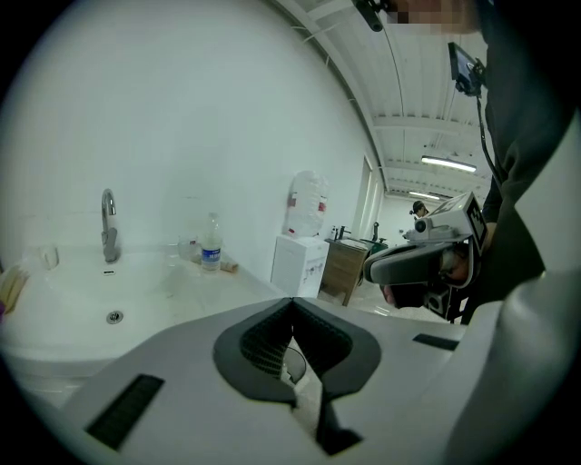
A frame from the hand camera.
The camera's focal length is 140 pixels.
depth at the point at (x=398, y=180)	376.5 centimeters.
the wall at (x=199, y=119) observed depth	45.3 centimeters.
Distance (the point at (x=236, y=155), the wall at (x=199, y=119))	26.2 centimeters.
the point at (x=227, y=270) observed depth	49.7 centimeters.
the point at (x=338, y=174) depth value	155.5 centimeters.
